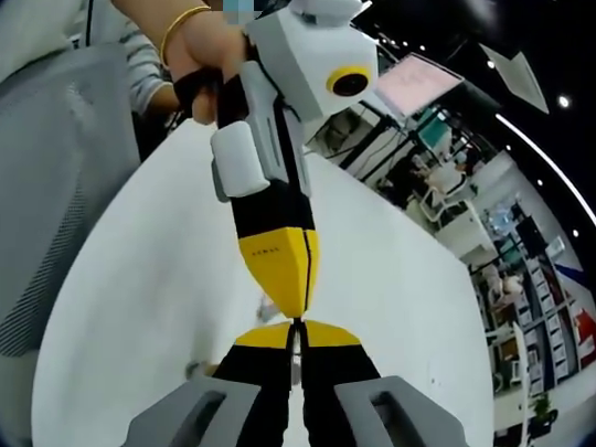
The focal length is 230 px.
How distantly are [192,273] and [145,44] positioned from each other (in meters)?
0.50

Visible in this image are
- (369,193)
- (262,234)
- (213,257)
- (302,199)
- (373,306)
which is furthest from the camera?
(369,193)

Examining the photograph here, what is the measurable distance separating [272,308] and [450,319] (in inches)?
22.09

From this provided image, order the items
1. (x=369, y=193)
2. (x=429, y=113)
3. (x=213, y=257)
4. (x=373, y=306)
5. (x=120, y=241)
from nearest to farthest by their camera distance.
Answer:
(x=120, y=241)
(x=213, y=257)
(x=373, y=306)
(x=369, y=193)
(x=429, y=113)

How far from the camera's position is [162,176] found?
0.838ft

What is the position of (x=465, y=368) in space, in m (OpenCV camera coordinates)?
(0.469, 0.405, 0.429)

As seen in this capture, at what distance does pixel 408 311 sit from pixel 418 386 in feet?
0.51

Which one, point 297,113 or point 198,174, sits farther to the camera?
point 198,174

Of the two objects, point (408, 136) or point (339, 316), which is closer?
point (339, 316)

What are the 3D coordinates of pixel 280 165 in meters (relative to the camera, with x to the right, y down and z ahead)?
(-0.008, -0.028, 0.107)

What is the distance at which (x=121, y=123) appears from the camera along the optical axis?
0.19m

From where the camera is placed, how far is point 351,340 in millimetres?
85

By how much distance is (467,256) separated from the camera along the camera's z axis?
306.8cm

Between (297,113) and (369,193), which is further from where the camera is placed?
(369,193)

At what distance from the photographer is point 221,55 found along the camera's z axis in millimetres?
101

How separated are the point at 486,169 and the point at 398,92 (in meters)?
5.98

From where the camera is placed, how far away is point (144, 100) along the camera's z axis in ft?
1.12

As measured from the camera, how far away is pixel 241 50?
9.7 cm

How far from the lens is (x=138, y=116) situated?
35.6cm

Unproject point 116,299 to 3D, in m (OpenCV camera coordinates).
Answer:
(-0.161, 0.070, 0.154)

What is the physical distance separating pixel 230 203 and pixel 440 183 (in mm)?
2182

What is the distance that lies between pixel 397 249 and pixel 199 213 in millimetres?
436

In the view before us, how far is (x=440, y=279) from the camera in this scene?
1.934 ft
